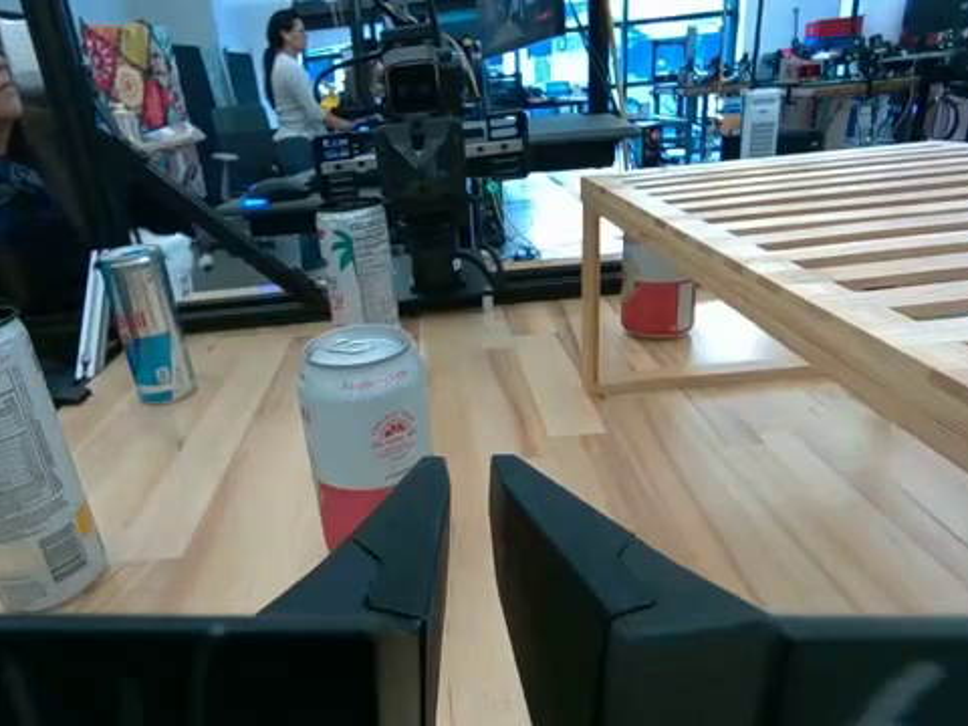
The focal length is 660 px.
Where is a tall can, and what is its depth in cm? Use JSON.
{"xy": [132, 265], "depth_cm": 54.8}
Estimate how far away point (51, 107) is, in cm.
65.9
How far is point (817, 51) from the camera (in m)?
4.25
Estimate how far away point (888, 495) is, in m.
0.38
